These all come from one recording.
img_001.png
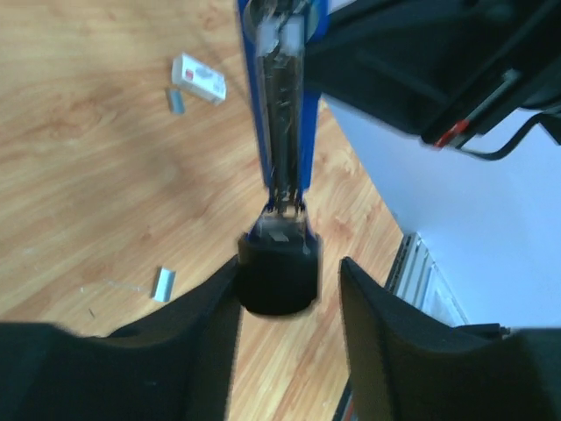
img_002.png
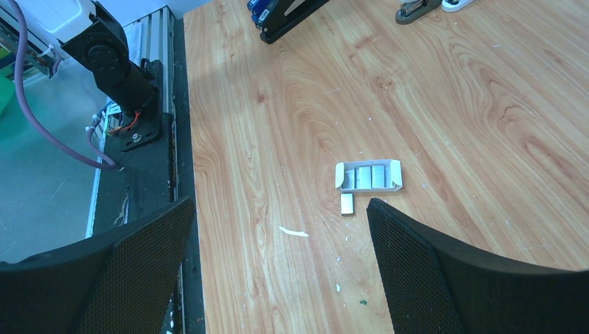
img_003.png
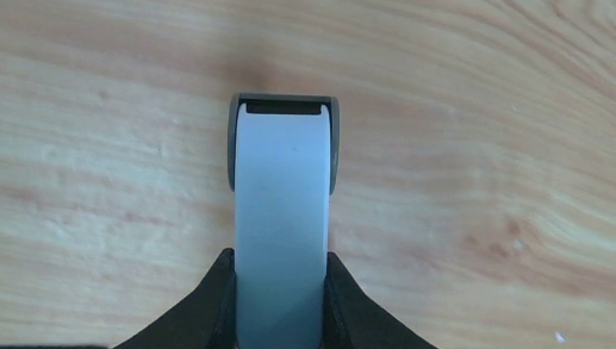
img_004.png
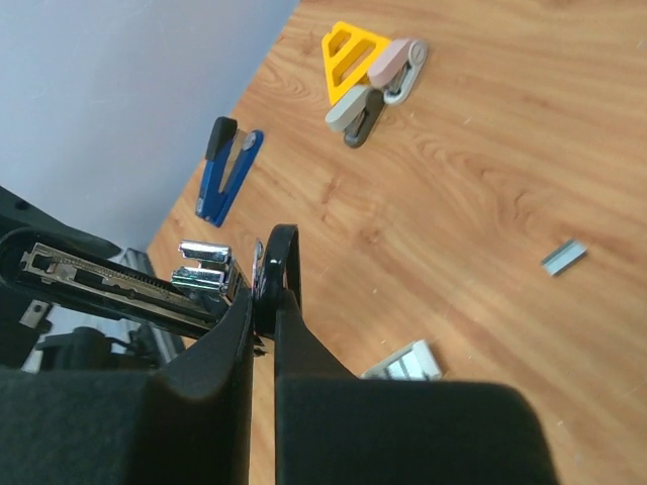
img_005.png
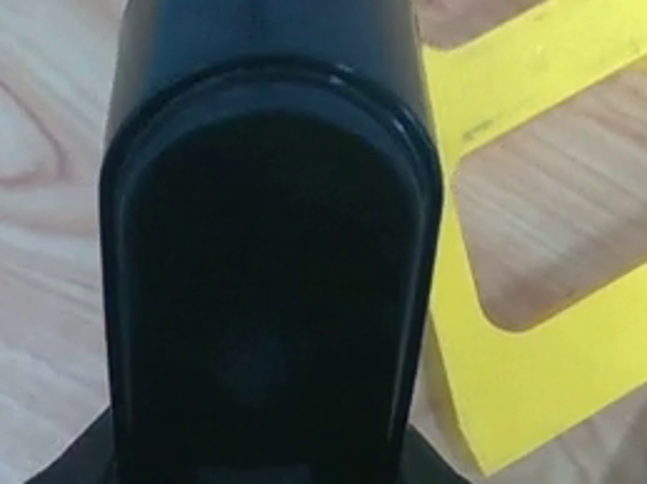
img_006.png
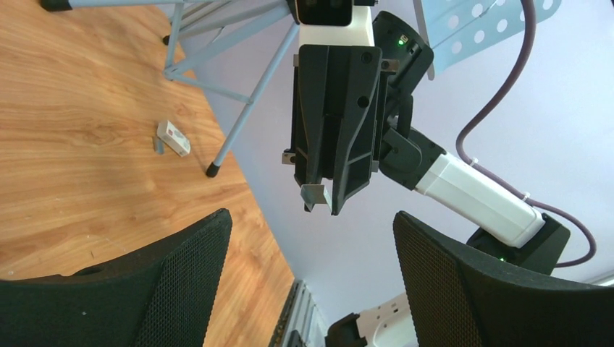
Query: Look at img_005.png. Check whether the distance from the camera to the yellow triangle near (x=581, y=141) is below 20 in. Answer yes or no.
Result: Yes
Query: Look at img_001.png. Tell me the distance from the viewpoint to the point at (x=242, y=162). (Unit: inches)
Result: 16.5
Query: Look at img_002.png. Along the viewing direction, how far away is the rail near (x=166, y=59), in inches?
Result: 22.2
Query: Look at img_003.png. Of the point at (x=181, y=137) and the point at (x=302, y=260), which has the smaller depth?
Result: point at (x=302, y=260)
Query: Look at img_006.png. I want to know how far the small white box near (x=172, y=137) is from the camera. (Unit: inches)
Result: 18.7
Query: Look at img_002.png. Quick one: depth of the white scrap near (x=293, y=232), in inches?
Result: 12.4
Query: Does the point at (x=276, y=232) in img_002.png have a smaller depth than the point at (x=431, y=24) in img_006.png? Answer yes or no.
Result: Yes
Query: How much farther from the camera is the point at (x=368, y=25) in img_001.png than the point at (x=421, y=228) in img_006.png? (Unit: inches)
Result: 1.5
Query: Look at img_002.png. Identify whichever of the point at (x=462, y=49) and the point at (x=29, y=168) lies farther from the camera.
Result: point at (x=29, y=168)
